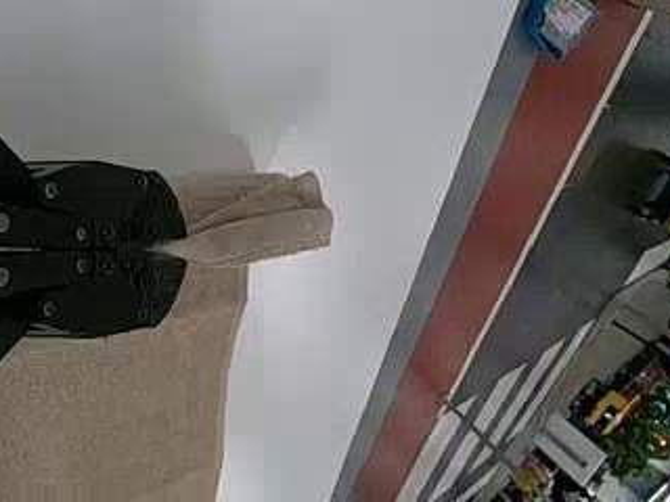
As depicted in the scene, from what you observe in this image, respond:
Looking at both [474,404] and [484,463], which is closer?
[474,404]

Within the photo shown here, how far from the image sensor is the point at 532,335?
4.441 meters

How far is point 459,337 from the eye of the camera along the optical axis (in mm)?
3158

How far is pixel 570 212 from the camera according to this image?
3224mm

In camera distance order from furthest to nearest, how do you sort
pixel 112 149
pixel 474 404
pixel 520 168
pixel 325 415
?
pixel 474 404 > pixel 520 168 > pixel 325 415 > pixel 112 149

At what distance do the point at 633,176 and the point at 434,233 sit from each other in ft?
8.638

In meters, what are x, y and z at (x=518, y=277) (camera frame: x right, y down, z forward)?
(1.328, 0.190, 3.267)

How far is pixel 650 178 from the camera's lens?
13.529 feet

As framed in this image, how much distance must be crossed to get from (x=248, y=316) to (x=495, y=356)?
157.68 inches

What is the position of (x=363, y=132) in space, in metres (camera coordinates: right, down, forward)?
(0.021, -0.089, 0.341)

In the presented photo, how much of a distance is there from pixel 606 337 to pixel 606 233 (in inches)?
155.18

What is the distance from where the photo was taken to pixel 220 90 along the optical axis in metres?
0.258

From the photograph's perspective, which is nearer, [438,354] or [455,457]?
[438,354]

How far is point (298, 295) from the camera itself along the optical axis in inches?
15.84

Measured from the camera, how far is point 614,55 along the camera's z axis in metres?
2.364

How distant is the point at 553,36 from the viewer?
170.2cm

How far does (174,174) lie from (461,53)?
0.796ft

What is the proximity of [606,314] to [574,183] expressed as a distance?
406.0cm

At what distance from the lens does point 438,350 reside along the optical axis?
119.57 inches

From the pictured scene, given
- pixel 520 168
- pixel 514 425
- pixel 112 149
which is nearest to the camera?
pixel 112 149

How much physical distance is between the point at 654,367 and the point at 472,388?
34.031 ft

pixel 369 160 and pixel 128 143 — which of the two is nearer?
pixel 128 143

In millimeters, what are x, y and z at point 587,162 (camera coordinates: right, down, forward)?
(1651, -583, 2929)
